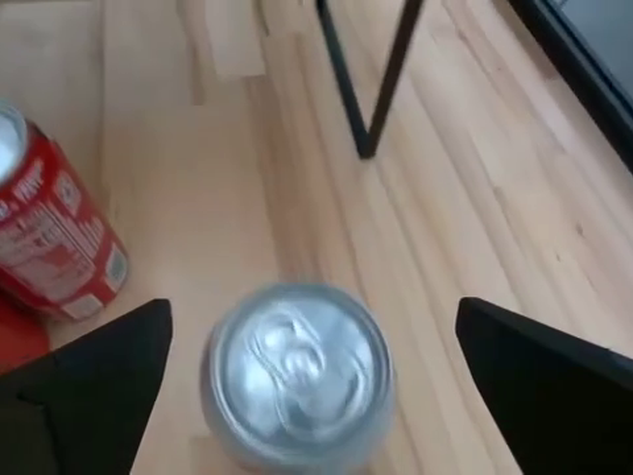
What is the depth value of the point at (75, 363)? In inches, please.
about 2.6 in
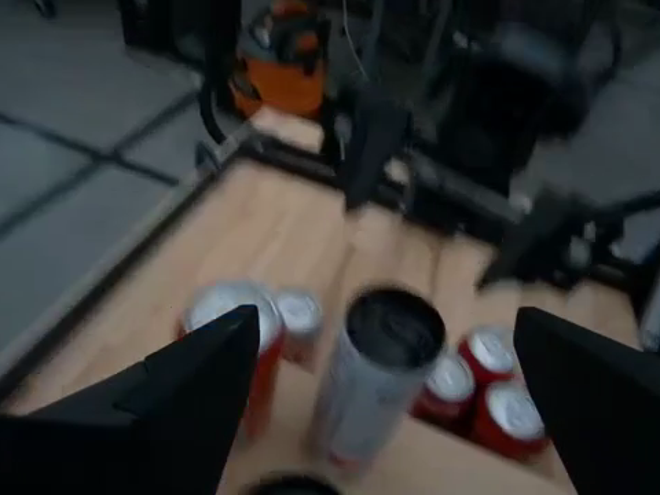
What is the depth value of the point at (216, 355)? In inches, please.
about 3.2 in
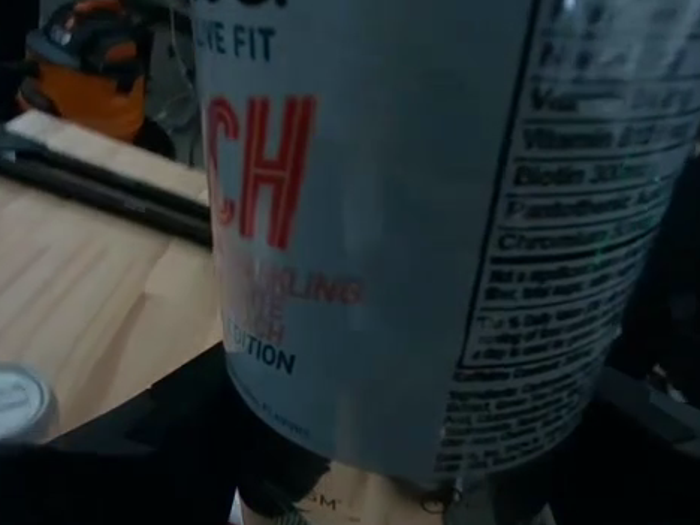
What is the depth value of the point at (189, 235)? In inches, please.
about 25.5 in
